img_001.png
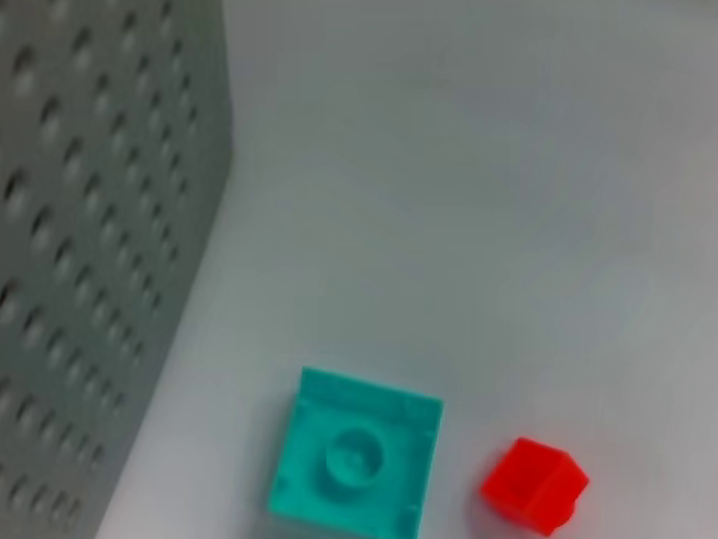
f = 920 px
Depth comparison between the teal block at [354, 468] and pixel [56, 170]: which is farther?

the teal block at [354, 468]

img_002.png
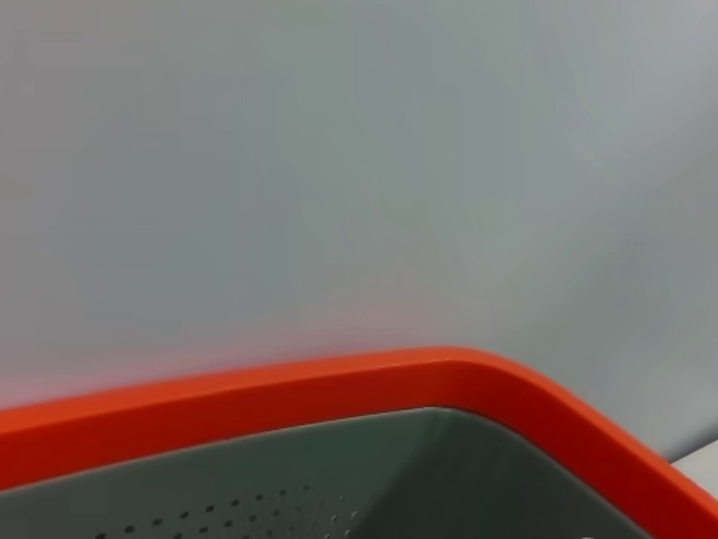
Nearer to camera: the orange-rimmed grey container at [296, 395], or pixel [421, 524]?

the orange-rimmed grey container at [296, 395]

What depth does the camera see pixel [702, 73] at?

0.399 metres

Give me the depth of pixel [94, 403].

0.267 metres

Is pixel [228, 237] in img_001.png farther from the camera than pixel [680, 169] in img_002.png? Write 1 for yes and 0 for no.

0

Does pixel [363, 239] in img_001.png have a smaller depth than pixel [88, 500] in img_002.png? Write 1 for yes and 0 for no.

1

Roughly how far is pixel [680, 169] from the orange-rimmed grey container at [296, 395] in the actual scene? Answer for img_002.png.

0.230 metres

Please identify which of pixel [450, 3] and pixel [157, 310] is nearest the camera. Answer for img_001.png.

pixel [157, 310]

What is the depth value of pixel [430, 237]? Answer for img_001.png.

0.225 metres

